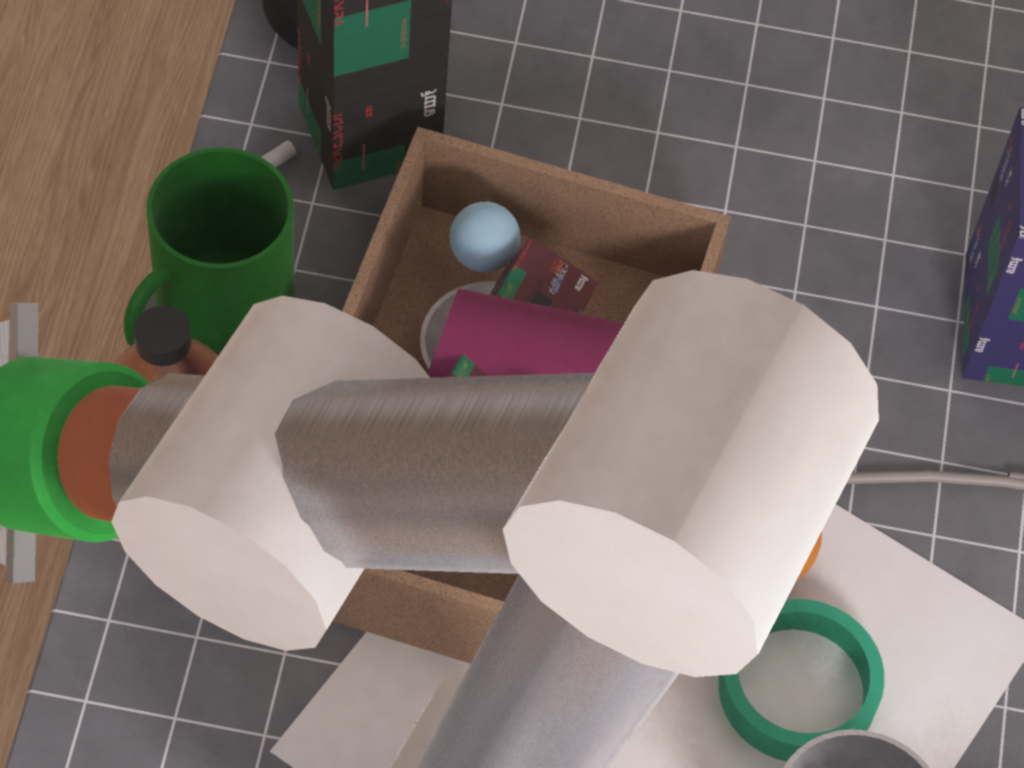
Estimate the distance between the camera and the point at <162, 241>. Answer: 1.56m.
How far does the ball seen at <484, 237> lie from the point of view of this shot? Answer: 1.62m.
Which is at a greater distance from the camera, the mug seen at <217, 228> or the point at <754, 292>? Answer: The mug seen at <217, 228>.
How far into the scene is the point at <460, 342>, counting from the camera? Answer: 1.55m.
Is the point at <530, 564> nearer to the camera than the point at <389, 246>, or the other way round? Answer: The point at <530, 564>.
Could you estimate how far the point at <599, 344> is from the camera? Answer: 1.55m.
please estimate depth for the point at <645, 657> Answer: 1.03m.
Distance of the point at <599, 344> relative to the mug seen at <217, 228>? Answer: 0.27m.
